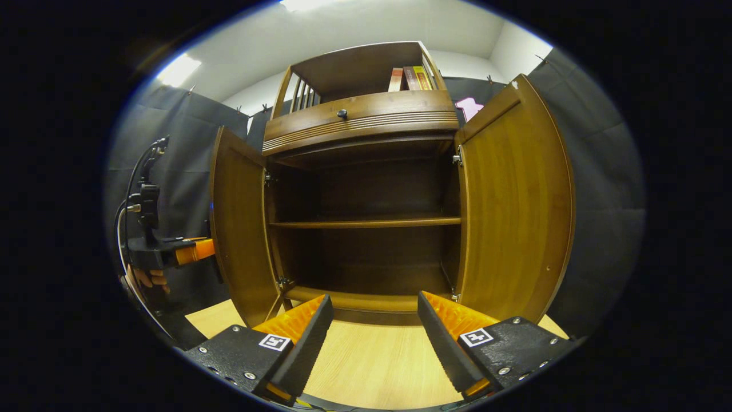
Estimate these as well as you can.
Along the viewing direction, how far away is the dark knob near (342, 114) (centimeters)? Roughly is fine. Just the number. 42
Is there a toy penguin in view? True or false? False
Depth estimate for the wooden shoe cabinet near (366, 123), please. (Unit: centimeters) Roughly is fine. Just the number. 43
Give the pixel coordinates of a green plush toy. Can't see any green plush toy
